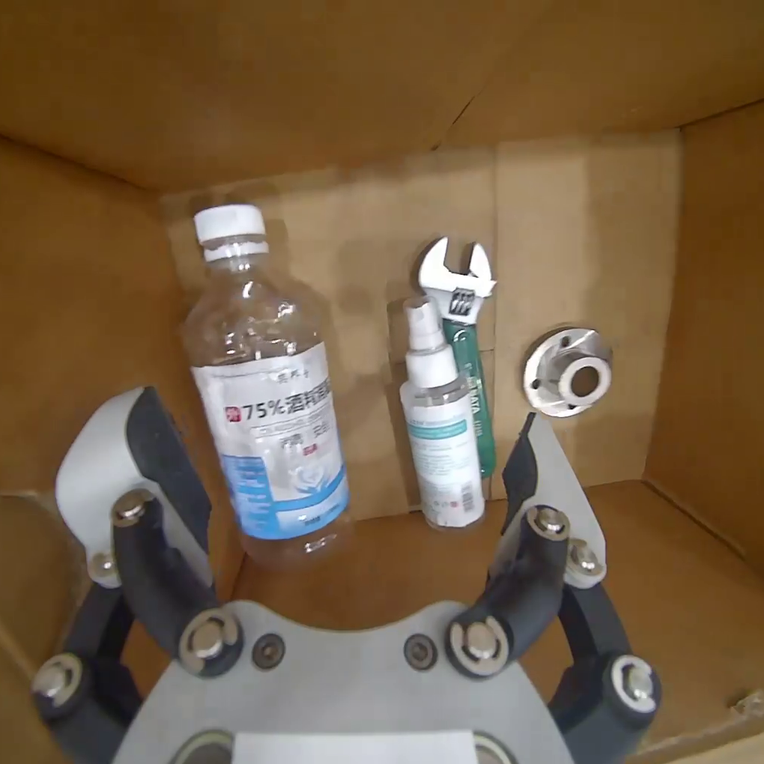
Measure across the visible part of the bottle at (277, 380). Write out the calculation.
Actual size ≈ 6.2 cm
Edge pixels: (203, 402), (327, 366)
Size in the image = √((327 − 203)² + (402 − 366)²) = 129 px
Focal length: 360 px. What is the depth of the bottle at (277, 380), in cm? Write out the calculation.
Distance = focal length × actual size ÷ size in the image = 360 × 6.2 ÷ 129 = 17.3 cm
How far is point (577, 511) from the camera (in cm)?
9.0
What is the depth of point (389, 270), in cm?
19.1
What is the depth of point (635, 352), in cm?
20.8
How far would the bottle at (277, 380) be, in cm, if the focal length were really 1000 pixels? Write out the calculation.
Distance = focal length × actual size ÷ size in the image = 1000 × 6.2 ÷ 129 = 48.1 cm
